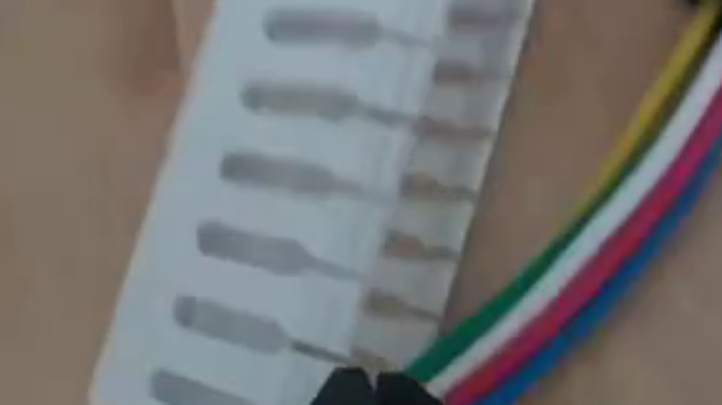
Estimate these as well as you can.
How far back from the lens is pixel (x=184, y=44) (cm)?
23.1 cm.
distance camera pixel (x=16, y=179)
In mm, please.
238 mm.
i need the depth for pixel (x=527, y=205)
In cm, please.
18.7 cm.
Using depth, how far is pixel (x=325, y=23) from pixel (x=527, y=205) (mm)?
61 mm.
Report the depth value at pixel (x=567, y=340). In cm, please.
17.3 cm.
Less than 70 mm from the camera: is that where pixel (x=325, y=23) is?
Nope.
